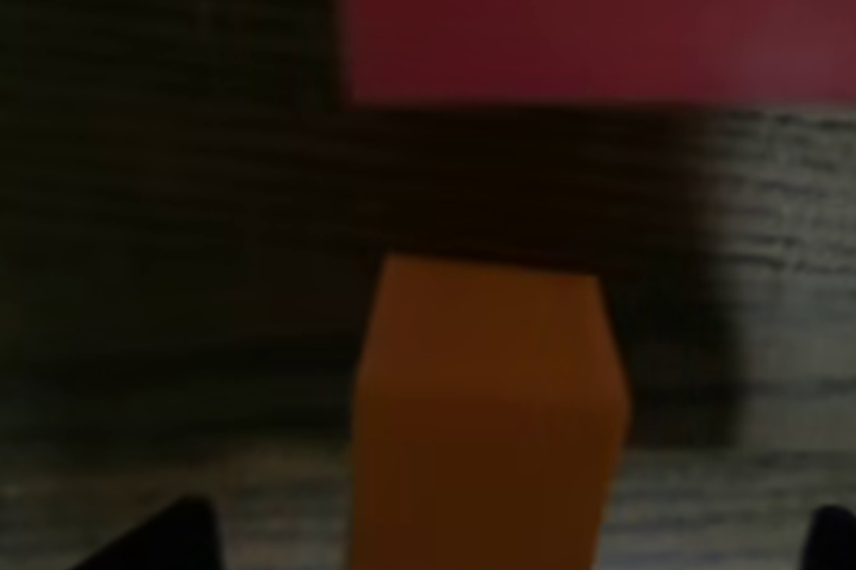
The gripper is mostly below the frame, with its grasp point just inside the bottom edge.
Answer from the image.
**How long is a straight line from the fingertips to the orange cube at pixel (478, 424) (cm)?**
around 2.7 centimetres

